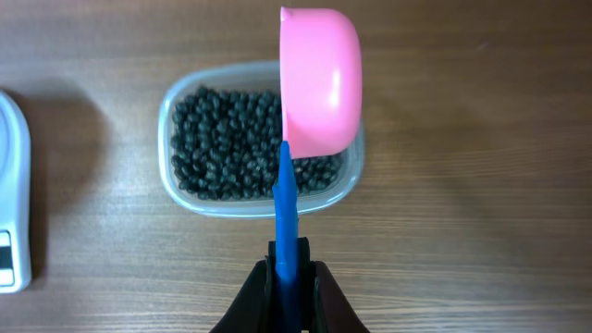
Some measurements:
**Can you tell how far point (176,266) is from the camera?**
300 mm

**What distance is point (444,112) from the camera at?**
299 mm

**Would you say point (101,154) lies more than 640 mm from where the camera is? (Y/N)**
N

**Camera distance of point (333,178)?**
259 mm

**What's the depth to point (300,314)?**
78 mm

**Range to point (70,196)?**
314 mm

**depth from camera for point (339,230)**
294 mm

